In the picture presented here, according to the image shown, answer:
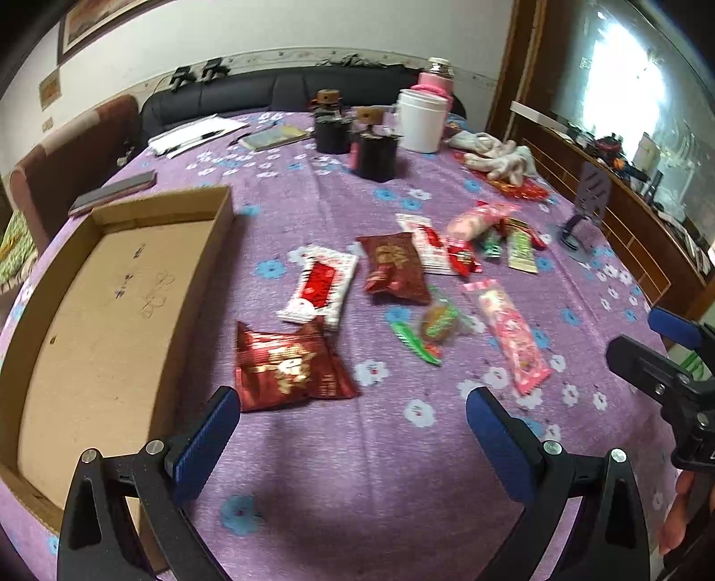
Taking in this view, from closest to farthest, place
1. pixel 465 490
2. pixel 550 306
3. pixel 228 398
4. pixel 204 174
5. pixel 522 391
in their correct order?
pixel 228 398, pixel 465 490, pixel 522 391, pixel 550 306, pixel 204 174

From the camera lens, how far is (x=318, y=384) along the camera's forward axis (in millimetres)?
140

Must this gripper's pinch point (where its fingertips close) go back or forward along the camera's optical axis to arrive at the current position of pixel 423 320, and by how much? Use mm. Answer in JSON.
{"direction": "forward", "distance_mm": 44}

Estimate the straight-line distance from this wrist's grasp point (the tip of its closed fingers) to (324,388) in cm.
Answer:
2.1

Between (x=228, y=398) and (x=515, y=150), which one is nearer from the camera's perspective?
(x=228, y=398)

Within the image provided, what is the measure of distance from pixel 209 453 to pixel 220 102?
1.538 metres

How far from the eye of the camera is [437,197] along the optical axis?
308mm

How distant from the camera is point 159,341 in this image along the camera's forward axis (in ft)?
0.507

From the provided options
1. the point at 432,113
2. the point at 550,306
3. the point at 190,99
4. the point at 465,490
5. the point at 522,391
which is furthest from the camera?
the point at 190,99

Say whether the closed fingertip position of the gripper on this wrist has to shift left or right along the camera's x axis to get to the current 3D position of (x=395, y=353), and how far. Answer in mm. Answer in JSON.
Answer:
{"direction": "right", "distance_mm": 27}

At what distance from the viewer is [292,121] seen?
1.523 feet

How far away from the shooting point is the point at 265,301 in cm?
19.0

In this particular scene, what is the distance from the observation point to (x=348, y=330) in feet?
0.594

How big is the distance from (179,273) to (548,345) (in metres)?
0.314

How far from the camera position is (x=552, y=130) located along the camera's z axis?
0.759 m

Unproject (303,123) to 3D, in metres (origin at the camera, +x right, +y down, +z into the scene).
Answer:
(-0.101, -0.373, 0.457)

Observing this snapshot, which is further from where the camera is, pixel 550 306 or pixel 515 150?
pixel 515 150

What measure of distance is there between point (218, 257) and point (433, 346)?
0.183 metres

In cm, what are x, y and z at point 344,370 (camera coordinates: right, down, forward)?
(-0.5, 3.6, 15.6)

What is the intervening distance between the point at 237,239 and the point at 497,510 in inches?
11.22

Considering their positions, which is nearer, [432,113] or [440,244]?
[440,244]

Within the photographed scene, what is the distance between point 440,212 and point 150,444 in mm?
319

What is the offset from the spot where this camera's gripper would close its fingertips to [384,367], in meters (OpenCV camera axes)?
(0.019, 0.002, 0.036)

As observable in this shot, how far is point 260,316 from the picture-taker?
0.595 ft

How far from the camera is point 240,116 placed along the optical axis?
0.504 meters

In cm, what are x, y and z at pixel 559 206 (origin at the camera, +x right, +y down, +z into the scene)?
(34.7, -17.2, 34.3)

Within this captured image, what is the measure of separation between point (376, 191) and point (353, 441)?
26.2 cm
